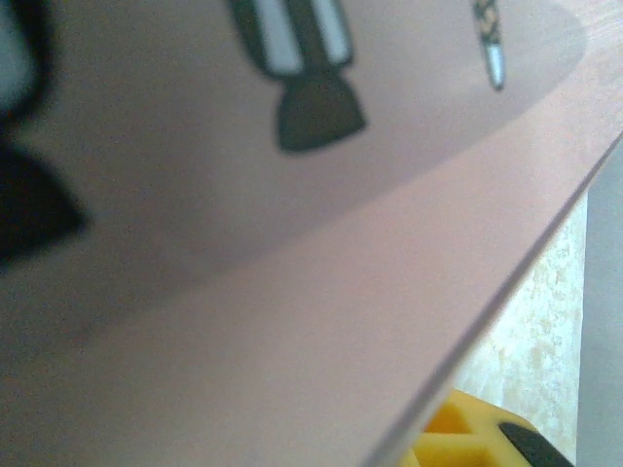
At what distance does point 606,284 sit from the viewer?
484 mm

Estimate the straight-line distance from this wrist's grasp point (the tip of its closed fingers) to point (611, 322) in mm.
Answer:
545

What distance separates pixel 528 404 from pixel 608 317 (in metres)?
0.27

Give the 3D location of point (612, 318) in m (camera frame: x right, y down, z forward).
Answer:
(0.385, 0.103, 0.474)

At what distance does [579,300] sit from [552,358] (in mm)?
118

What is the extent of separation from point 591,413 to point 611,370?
0.06 m

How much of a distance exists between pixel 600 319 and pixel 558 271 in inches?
7.62

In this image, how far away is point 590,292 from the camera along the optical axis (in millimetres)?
495

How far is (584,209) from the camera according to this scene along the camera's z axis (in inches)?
17.41

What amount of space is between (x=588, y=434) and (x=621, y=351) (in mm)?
110

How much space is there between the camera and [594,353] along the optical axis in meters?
0.48

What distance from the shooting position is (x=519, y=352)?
28.8 cm

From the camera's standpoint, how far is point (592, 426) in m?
0.47

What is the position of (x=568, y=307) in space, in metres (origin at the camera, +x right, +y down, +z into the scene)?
(0.270, 0.073, 0.389)

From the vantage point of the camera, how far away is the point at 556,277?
14.15 inches

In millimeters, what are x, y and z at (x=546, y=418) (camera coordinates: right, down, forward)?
(217, 164, 340)

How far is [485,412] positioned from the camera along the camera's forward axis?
0.215 ft

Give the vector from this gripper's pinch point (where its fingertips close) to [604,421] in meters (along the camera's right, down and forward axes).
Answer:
(0.364, 0.191, 0.367)

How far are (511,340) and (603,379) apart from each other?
0.31 metres

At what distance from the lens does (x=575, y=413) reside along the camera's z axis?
0.41 m
